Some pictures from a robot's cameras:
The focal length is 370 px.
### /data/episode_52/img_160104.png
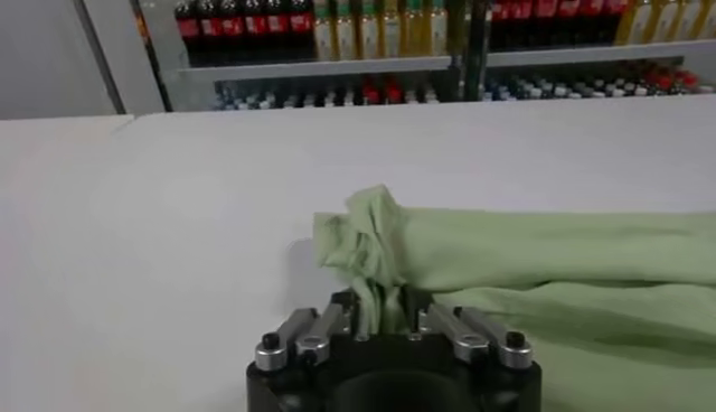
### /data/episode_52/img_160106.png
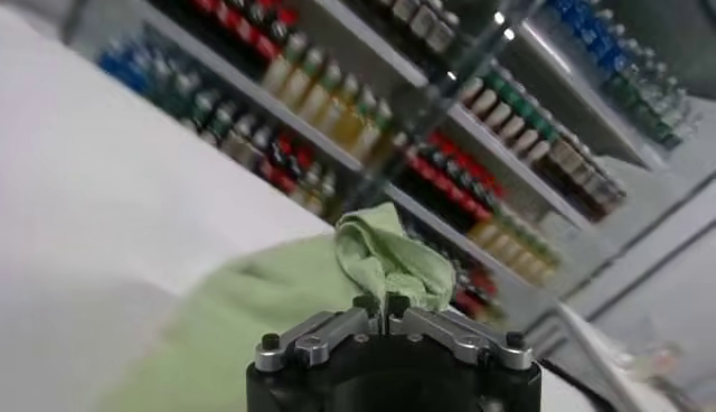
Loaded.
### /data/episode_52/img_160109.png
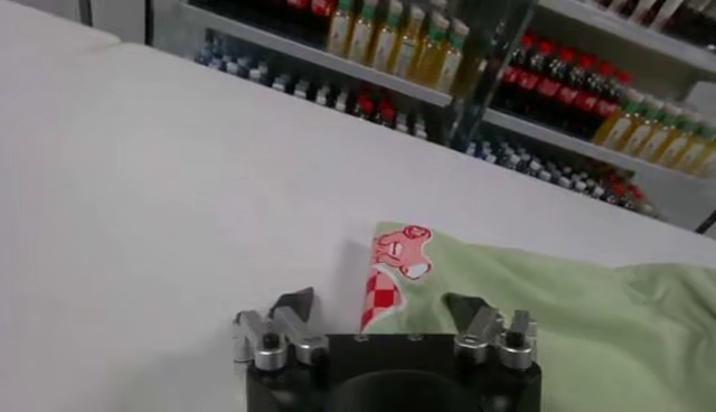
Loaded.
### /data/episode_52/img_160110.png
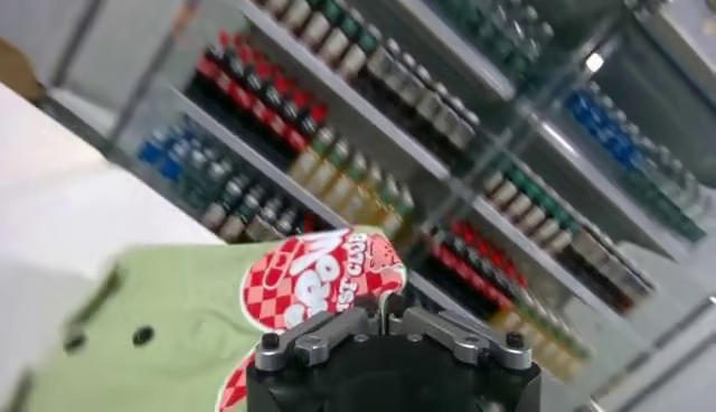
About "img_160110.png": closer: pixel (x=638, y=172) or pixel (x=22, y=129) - pixel (x=22, y=129)
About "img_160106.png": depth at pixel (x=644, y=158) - 1.48 meters
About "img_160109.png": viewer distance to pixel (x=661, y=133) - 1.26 meters
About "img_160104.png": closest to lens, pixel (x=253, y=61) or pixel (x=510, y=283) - pixel (x=510, y=283)
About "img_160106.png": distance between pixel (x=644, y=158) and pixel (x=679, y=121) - 0.17 meters
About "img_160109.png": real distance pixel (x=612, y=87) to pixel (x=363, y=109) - 0.83 meters
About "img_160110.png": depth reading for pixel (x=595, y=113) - 1.27 meters
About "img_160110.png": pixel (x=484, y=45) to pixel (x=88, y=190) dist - 1.22 meters
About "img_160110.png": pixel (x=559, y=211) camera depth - 1.38 meters
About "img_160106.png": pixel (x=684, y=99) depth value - 1.40 meters
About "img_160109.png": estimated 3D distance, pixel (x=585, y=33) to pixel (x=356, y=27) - 0.88 meters
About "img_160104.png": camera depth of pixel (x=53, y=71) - 1.88 meters
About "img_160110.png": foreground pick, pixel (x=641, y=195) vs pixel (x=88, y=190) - pixel (x=88, y=190)
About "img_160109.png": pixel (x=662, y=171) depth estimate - 1.29 meters
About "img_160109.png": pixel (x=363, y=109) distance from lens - 1.27 meters
